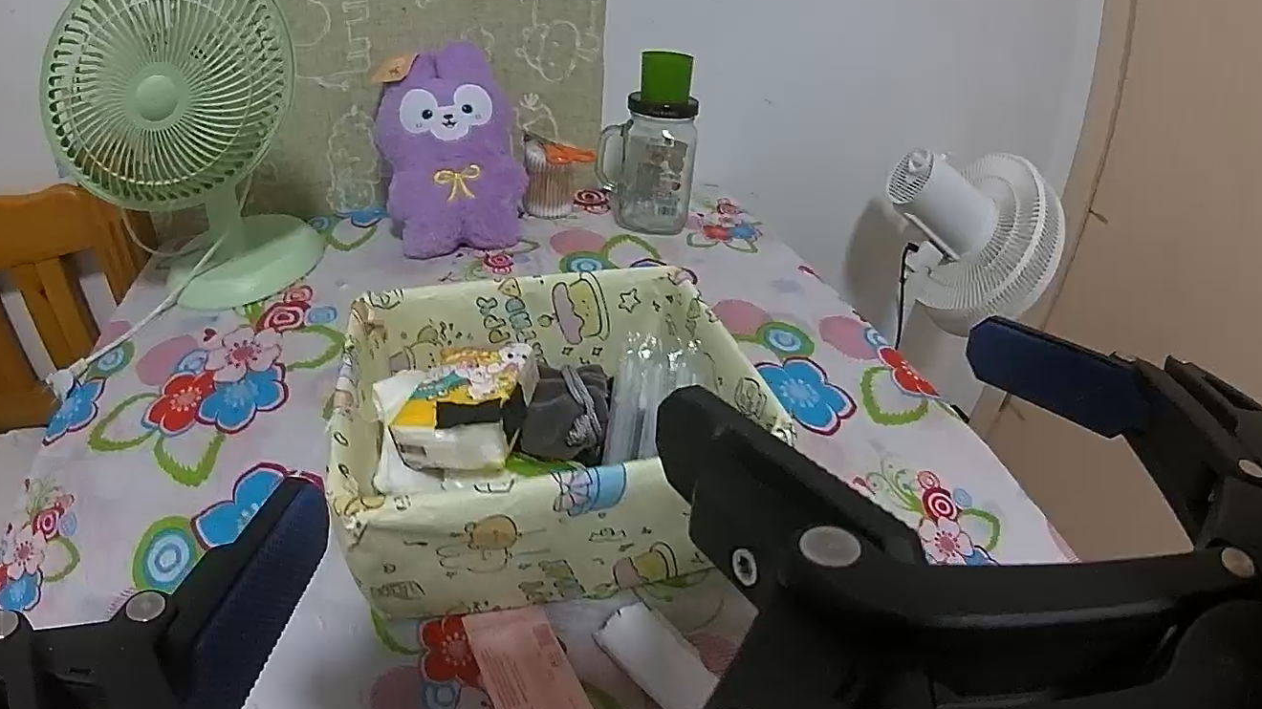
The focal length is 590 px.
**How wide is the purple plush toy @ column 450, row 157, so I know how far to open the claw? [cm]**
About 14 cm.

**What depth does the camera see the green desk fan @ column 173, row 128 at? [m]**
About 0.35 m.

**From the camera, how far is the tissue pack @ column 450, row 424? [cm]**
About 24 cm.

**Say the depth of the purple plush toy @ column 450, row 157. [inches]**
About 21 in.

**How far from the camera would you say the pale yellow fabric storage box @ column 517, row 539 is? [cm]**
About 22 cm.

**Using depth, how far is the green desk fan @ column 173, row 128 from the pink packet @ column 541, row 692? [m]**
About 0.43 m.

